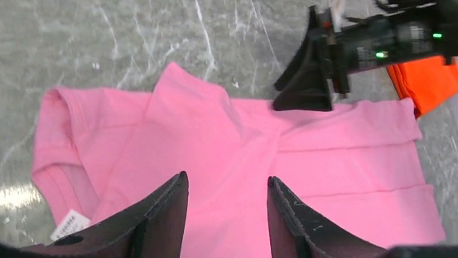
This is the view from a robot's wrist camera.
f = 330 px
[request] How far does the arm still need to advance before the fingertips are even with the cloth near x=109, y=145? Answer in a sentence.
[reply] The fingertips would draw level with the cloth near x=109, y=145 after a forward move of 12.8 cm.
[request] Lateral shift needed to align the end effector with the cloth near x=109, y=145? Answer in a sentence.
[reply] Lining my fingers up with the cloth near x=109, y=145 takes a sideways move of 13.0 cm left.
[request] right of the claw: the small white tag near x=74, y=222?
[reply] No
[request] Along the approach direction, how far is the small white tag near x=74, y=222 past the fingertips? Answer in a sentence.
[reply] The fingertips would draw level with the small white tag near x=74, y=222 after a forward move of 5.2 cm.
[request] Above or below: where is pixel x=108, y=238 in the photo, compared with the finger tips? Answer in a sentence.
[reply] Pixel x=108, y=238 appears below the finger tips in the photo.
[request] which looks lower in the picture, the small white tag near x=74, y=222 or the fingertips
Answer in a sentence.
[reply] In the picture, the small white tag near x=74, y=222 appears lower than the fingertips.
